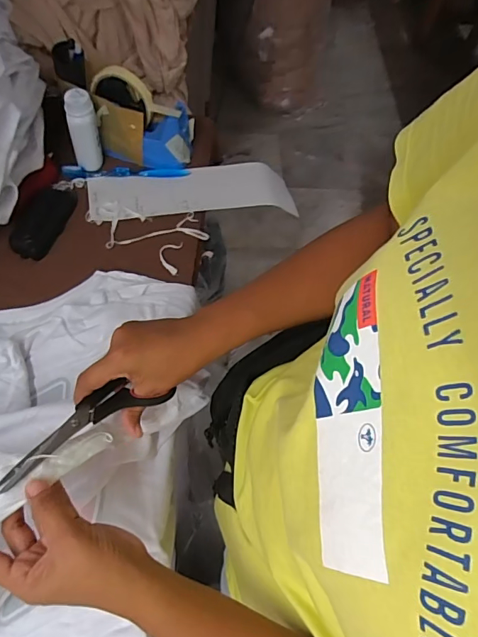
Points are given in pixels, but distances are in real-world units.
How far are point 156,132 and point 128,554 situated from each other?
21.36 inches

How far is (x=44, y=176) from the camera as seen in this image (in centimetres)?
58.8

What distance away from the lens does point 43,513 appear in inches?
10.67

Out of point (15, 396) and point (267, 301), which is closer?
point (267, 301)

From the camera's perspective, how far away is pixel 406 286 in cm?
22.8

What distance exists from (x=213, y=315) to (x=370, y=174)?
163.3 cm

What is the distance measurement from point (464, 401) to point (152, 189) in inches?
21.42

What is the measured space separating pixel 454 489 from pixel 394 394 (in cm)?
4.9

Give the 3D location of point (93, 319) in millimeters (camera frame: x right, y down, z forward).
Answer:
(-177, 4, 502)

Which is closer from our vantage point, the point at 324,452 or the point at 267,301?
the point at 324,452

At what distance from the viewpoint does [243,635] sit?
0.884 ft

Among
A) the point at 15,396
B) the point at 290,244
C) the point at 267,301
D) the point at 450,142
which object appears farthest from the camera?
the point at 290,244

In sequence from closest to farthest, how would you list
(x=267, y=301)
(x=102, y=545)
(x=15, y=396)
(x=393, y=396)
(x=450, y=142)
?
(x=393, y=396), (x=102, y=545), (x=450, y=142), (x=267, y=301), (x=15, y=396)

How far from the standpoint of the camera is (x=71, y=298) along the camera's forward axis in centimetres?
51.7

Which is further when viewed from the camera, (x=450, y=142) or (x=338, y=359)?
(x=450, y=142)

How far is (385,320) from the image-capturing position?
0.749 ft

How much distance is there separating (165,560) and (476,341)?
357mm

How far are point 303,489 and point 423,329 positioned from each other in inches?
4.02

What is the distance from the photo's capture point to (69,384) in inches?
18.39

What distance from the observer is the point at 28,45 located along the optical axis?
58.8 cm

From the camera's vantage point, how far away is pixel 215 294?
49.46 inches

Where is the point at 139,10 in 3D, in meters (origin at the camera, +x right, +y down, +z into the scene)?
(-0.156, -0.455, 0.693)

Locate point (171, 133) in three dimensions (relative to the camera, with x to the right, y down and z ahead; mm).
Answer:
(-98, -249, 618)
